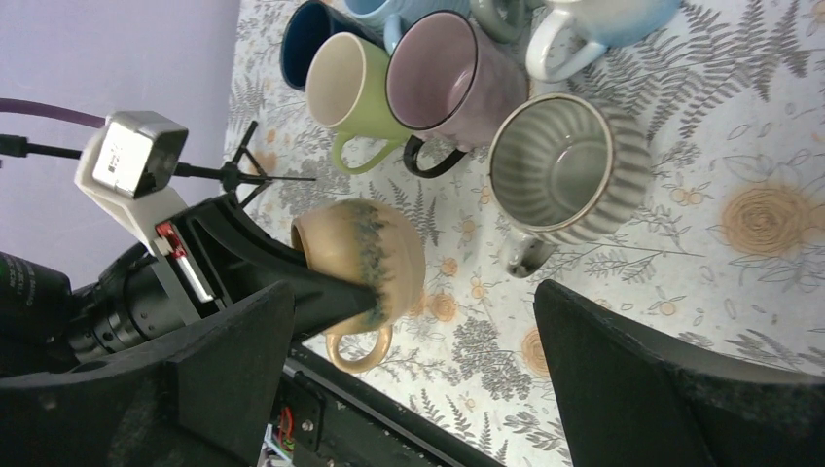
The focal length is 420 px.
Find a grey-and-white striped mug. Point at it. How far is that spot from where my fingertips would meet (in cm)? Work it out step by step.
Where the fingertips would meet: pixel (414, 290), depth: about 14.9 cm
Grey-and-white striped mug: pixel (568, 169), depth: about 32.8 cm
Ahead = object depth - fingertip depth = 32.8 - 14.9 = 17.9 cm
Right of the fingertips: about 12.0 cm
Down from the fingertips: about -7.2 cm
Straight-line distance = sqrt(ahead^2 + right^2 + down^2) = sqrt(17.9^2 + 12.0^2 + (-7.2)^2) = 22.7 cm
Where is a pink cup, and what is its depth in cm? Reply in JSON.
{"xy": [456, 83], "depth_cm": 39.7}
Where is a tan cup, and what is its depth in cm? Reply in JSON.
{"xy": [356, 237], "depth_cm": 27.9}
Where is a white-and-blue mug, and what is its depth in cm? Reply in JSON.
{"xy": [614, 23], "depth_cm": 26.7}
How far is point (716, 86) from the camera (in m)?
0.269
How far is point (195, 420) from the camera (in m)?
0.084
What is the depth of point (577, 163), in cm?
32.4
